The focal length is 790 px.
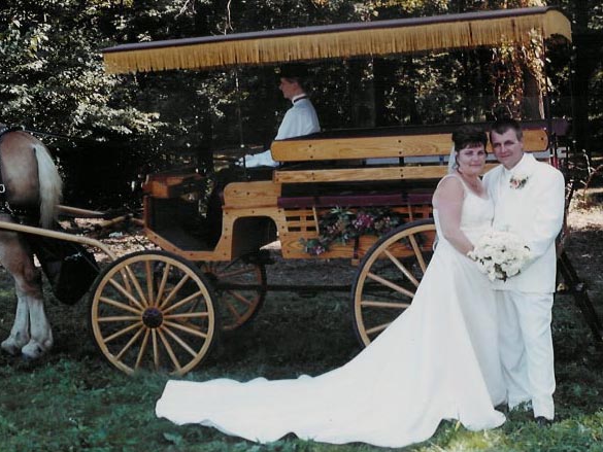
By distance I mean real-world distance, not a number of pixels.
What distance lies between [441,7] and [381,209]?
31.9 ft

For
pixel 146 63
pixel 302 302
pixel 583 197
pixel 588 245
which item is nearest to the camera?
pixel 146 63

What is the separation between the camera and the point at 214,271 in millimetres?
6653

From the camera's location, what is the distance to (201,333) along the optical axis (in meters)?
5.75

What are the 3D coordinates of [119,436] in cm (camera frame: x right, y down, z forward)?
(-106, 123, 463)

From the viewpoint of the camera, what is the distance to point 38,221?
655cm

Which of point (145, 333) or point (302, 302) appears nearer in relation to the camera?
point (145, 333)

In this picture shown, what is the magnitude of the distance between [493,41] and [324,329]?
305 cm

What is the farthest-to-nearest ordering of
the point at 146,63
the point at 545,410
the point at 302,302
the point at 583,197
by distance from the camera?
the point at 583,197
the point at 302,302
the point at 146,63
the point at 545,410

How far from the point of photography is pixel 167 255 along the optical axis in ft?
18.7

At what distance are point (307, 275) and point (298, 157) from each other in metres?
4.49

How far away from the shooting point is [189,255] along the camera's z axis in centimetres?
599

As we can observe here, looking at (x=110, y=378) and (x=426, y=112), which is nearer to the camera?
(x=110, y=378)

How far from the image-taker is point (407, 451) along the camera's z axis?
427 cm

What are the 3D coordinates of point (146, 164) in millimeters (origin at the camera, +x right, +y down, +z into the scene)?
(-2833, -1133, 14562)

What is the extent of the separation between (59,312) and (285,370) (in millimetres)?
3249

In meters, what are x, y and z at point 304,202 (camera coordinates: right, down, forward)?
(0.02, -0.17, 5.62)

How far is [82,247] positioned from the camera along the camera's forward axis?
6399 mm

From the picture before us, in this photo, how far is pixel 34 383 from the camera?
567cm

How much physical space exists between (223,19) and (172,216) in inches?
380

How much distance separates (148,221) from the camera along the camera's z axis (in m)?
6.18

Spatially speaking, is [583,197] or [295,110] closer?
[295,110]

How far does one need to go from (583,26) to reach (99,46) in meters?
10.8
